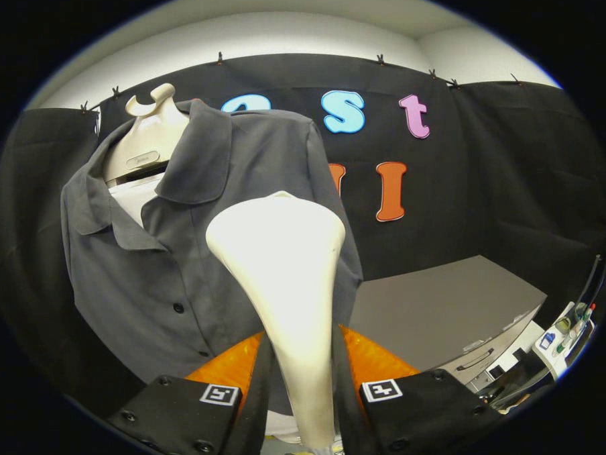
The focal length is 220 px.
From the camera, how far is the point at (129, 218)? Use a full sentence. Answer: The point at (129, 218) has a depth from the camera of 8.4 in.
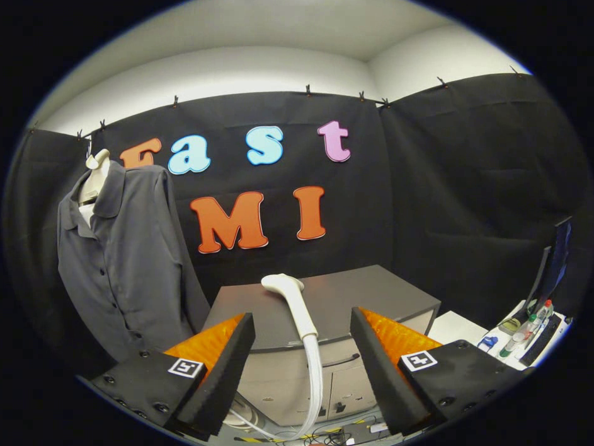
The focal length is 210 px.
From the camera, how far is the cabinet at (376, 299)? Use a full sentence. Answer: The cabinet at (376, 299) has a depth from the camera of 19.2 in.
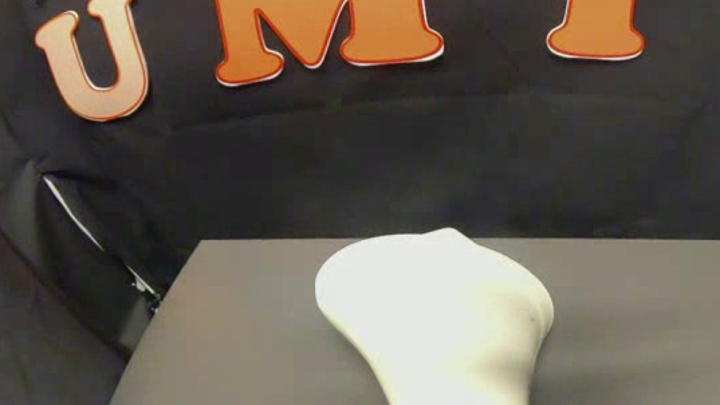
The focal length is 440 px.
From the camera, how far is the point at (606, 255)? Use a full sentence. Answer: The point at (606, 255) has a depth from the camera of 10.6 in.
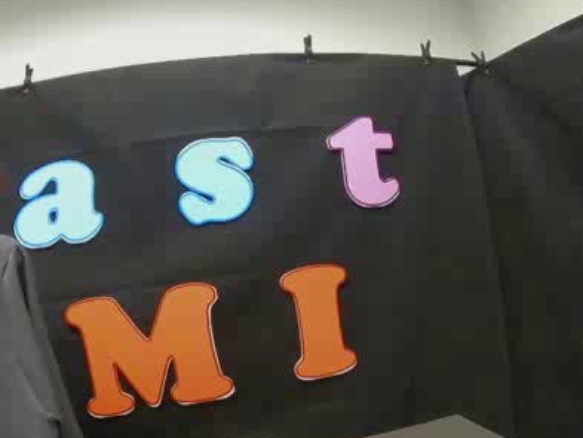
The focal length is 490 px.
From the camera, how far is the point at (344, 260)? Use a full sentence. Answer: The point at (344, 260) has a depth from the camera of 54.1 in.
